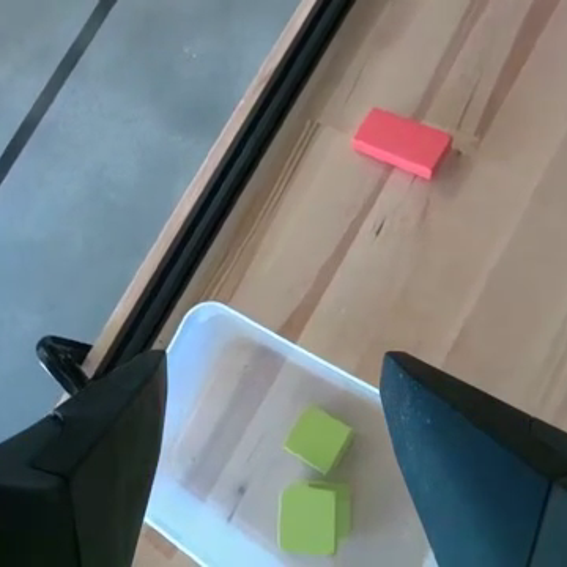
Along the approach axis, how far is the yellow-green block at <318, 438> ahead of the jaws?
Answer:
Around 15.4 cm forward.
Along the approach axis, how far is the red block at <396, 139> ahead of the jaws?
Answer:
Around 26.9 cm forward.
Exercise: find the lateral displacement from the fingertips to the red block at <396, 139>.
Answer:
Best guess: 9.9 cm right.
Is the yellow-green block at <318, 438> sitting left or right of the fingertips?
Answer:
For the yellow-green block at <318, 438>, it's right.
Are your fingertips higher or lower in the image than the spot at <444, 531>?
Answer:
The fingertips are higher in the image.
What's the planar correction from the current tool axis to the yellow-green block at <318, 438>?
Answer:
Go 3.7 cm right and 12.9 cm down.
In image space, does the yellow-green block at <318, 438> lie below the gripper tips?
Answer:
Yes.
